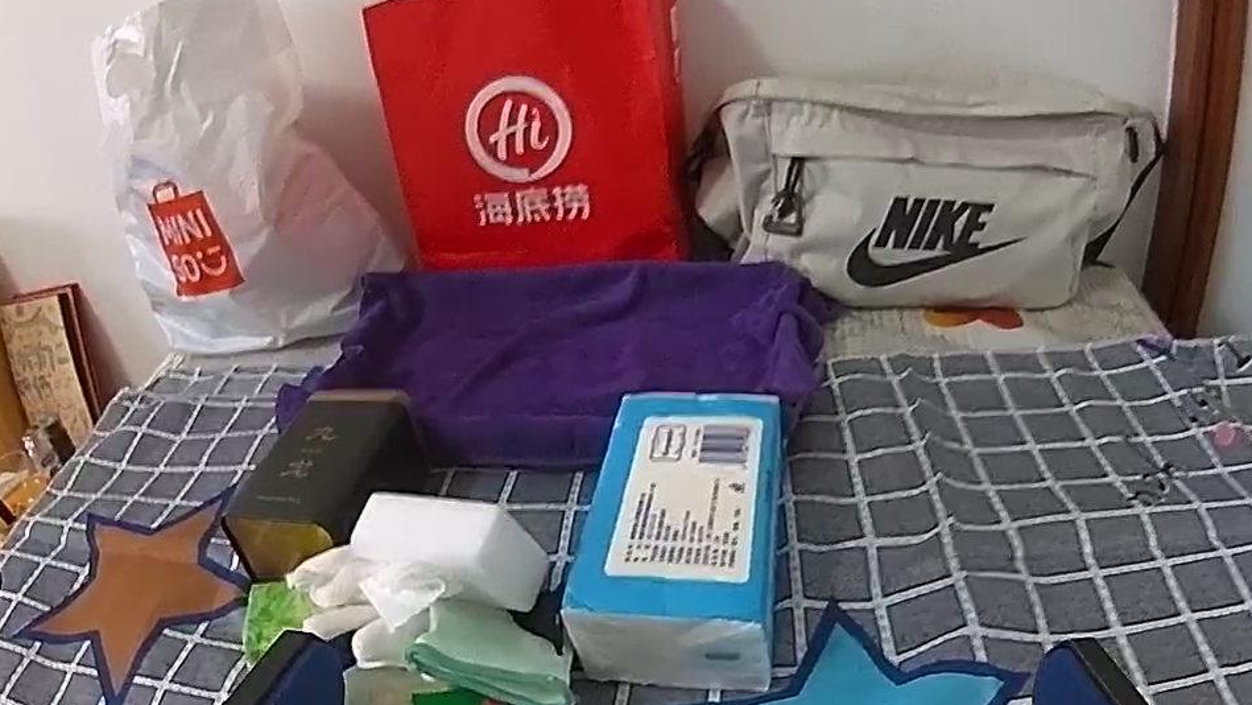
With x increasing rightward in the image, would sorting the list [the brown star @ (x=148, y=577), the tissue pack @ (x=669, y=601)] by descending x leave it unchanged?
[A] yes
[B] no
[B]
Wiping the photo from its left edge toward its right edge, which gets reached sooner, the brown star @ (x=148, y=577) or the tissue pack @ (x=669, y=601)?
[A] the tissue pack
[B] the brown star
[B]
